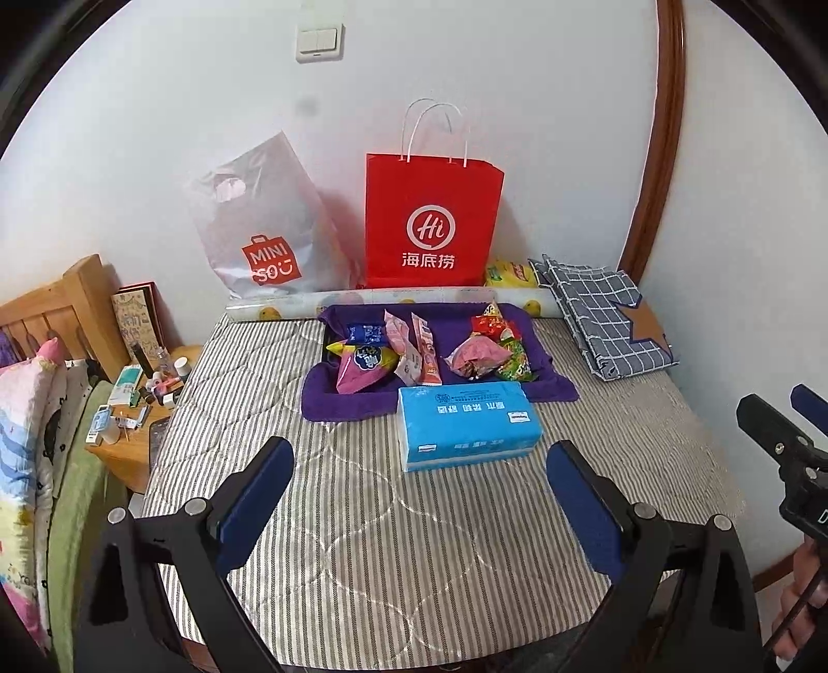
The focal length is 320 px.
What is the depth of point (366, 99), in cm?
45.2
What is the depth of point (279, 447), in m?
0.096
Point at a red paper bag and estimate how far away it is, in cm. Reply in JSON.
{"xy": [429, 208], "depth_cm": 50.5}
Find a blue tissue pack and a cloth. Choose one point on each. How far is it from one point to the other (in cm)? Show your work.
Blue tissue pack: pixel (467, 424), depth ≈ 33.5 cm
Cloth: pixel (372, 566), depth ≈ 25.9 cm
Offset across the image ≈ 16.5 cm
Depth offset = 33.5 − 25.9 = 7.6 cm
Straight-line distance = √(offset across the image² + depth offset²) = √(16.5² + 7.6²) = 18.2 cm
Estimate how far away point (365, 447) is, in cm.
36.9
